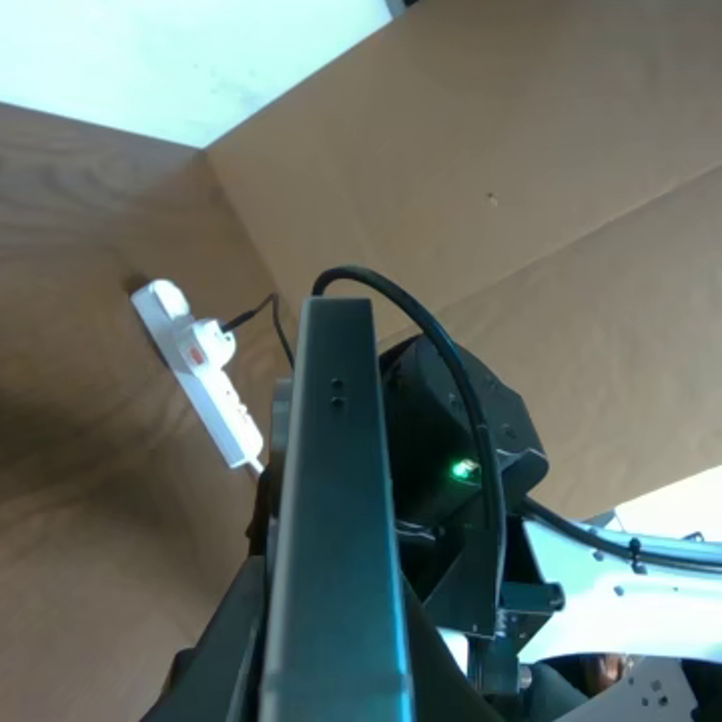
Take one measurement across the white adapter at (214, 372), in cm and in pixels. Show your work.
Actual size ~ 20.1 cm
Edge pixels: (159, 282), (260, 448)
Size in pixels = sqrt((260 - 159)**2 + (448 - 282)**2) = 194 px
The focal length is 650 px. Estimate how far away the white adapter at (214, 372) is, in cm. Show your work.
Depth = focal length * actual size / size in pixels = 650 * 20.1 / 194 = 67.3 cm
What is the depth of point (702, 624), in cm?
31.3
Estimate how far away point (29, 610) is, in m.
0.388
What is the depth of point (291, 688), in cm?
6.1
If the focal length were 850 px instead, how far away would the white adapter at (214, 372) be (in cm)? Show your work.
Depth = focal length * actual size / size in pixels = 850 * 20.1 / 194 = 88.1 cm
